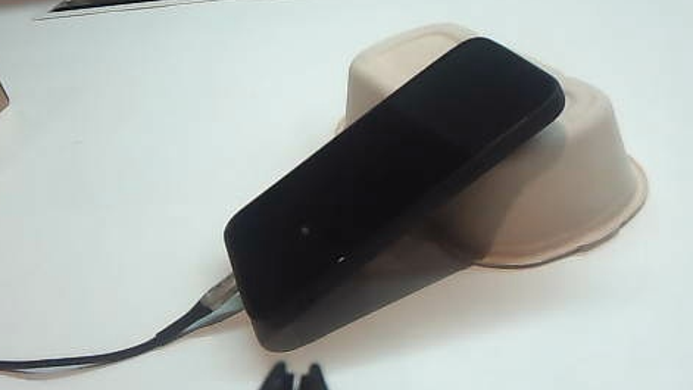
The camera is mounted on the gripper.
Based on the photo, the length of the black phone is estimated at 16.2 centimetres.
Seen from the camera, the black phone lies at a depth of 29.4 centimetres.
